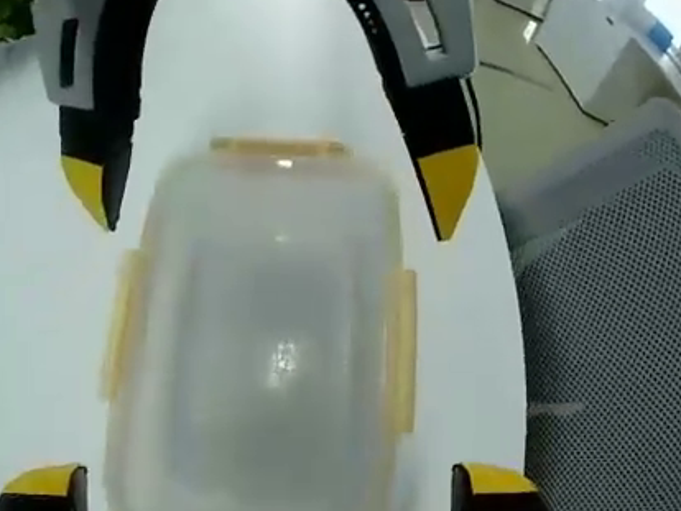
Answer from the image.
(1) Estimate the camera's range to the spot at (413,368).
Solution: The camera is 0.187 meters from the spot at (413,368).
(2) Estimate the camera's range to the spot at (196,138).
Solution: The camera is 0.238 meters from the spot at (196,138).
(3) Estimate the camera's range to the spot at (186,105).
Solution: The camera is 0.254 meters from the spot at (186,105).
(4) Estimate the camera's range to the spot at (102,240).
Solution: The camera is 0.197 meters from the spot at (102,240).
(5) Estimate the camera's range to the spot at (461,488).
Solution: The camera is 0.084 meters from the spot at (461,488).
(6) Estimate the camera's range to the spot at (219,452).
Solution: The camera is 0.155 meters from the spot at (219,452).
